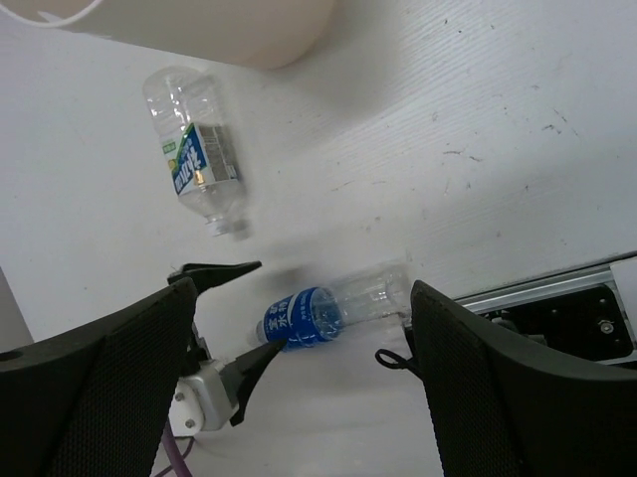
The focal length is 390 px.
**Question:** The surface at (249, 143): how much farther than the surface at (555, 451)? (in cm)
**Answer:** 41.7

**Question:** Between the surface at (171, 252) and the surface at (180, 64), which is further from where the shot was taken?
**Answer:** surface at (171, 252)

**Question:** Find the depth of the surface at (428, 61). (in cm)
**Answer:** 37.5

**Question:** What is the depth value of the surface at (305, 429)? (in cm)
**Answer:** 53.6

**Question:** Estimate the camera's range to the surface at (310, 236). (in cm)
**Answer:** 47.0

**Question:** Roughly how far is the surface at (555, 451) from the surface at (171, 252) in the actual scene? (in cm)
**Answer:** 57.1

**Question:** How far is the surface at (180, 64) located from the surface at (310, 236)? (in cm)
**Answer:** 27.6

